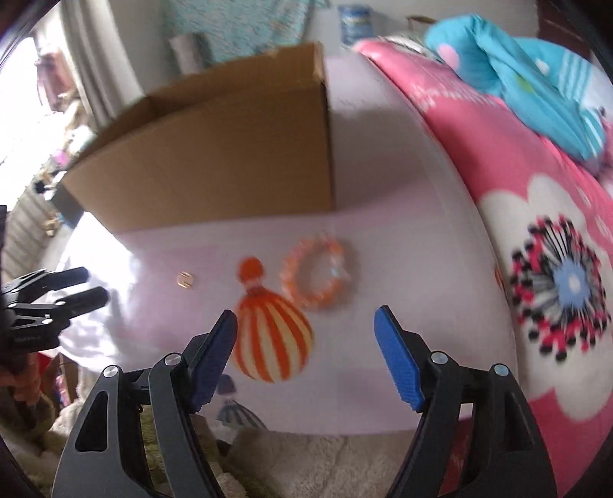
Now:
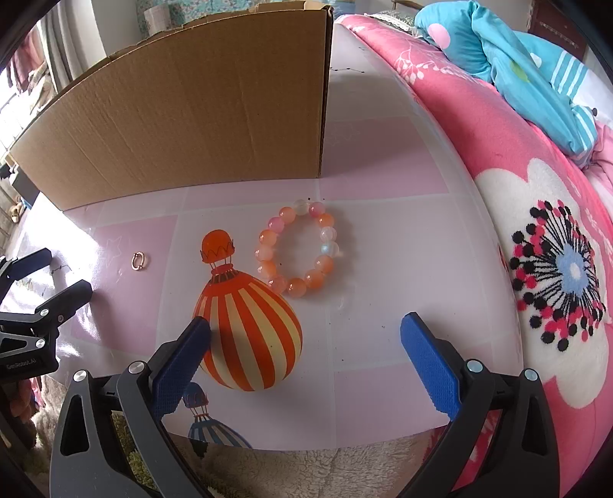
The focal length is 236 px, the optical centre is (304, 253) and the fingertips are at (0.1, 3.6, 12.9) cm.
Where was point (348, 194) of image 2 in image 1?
[356, 225]
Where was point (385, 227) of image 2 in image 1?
[386, 252]
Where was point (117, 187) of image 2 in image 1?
[165, 218]
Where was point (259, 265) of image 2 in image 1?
[282, 284]
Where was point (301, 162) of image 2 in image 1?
[315, 202]
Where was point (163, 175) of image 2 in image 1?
[206, 211]
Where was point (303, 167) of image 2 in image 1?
[317, 206]
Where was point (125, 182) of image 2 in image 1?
[172, 214]
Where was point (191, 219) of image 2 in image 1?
[229, 247]
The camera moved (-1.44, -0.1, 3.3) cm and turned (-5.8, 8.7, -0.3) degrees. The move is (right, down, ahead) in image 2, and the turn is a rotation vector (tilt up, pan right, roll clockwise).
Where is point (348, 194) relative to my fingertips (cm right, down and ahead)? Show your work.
Same point in image 1: (356, 225)
Lens distortion: small
Corrected for the turn = (356, 225) rotated by (5.8, -8.7, 0.3) degrees = (320, 201)
Parallax in x = 320 - 348 = -28 px
Pixels from centre = 320 - 304 = 16 px
Depth = (focal length * move right - pixels from centre * move ahead) / parallax = (236 * (-1.44) - 16 * 3.3) / (-28) = (-339.84 - 52.8) / (-28) = -392.64 / (-28) = 14.0 cm
Right of the camera = (x - centre x) * depth / focal length = (348 - 304) * 14.0 / 236 = 2.6 cm
Down from the camera = (y - centre y) * depth / focal length = (194 - 253) * 14.0 / 236 = -3.5 cm
From the fingertips = (right, down, depth) - fingertips = (2.6, -3.5, 14.0) - (0.1, 3.6, 12.9) = (2.5, -7.1, 1.1) cm
Between the fingers? no
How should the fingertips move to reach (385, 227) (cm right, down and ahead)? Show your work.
Same point in image 1: (386, 252)
Lens distortion: small
Corrected for the turn = (386, 252) rotated by (5.8, -8.7, 0.3) degrees = (348, 229)
Parallax in x = 348 - 385 = -37 px
Pixels from centre = 348 - 304 = 44 px
Depth = (focal length * move right - pixels from centre * move ahead) / parallax = (236 * (-1.44) - 44 * 3.3) / (-37) = (-339.84 - 145.2) / (-37) = -485.04 / (-37) = 13.1 cm
Right of the camera ~ 4.7 cm
Down from the camera ~ -1.5 cm
From the fingertips = (right, down, depth) - fingertips = (4.7, -1.5, 13.1) - (0.1, 3.6, 12.9) = (4.6, -5.1, 0.2) cm
Between the fingers? no
